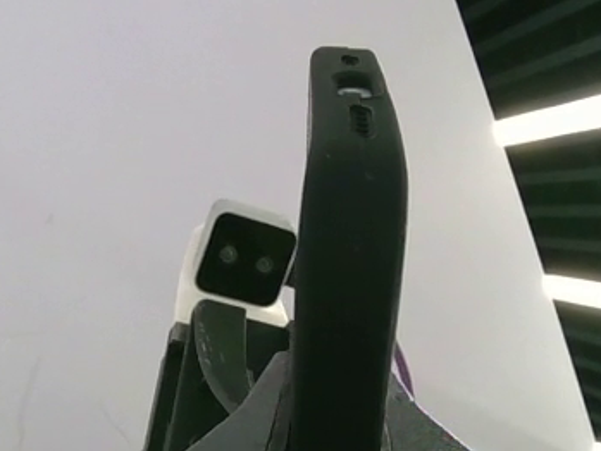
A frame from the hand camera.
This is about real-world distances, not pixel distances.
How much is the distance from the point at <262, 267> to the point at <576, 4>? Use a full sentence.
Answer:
The distance of the point at <262, 267> from the point at <576, 4> is about 247.3 centimeters.
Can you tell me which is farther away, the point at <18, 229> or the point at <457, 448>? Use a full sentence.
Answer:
Checking the point at <18, 229> against the point at <457, 448>, the farther from the camera turns out to be the point at <18, 229>.
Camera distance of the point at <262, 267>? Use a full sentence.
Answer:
The distance from the camera to the point at <262, 267> is 31.8 centimeters.
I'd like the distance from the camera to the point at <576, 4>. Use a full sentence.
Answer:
The distance from the camera to the point at <576, 4> is 242.7 centimeters.
